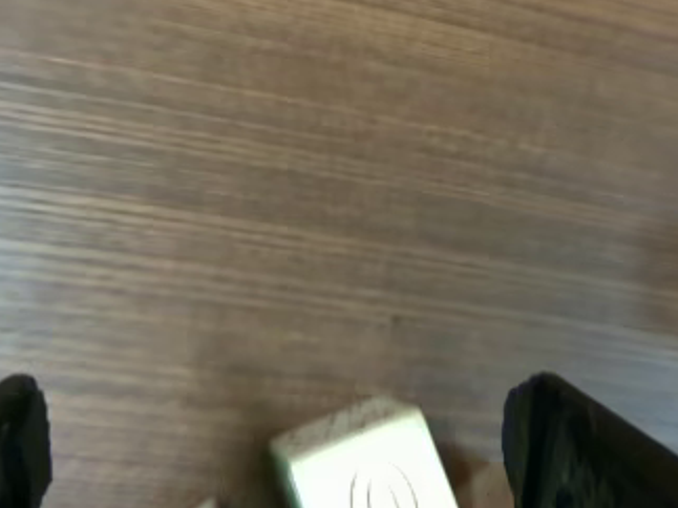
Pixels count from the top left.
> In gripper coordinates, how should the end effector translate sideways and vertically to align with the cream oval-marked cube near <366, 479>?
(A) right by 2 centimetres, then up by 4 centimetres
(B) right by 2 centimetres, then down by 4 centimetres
B
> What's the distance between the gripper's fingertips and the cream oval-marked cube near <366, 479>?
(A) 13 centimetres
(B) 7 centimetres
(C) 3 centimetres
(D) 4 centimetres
D
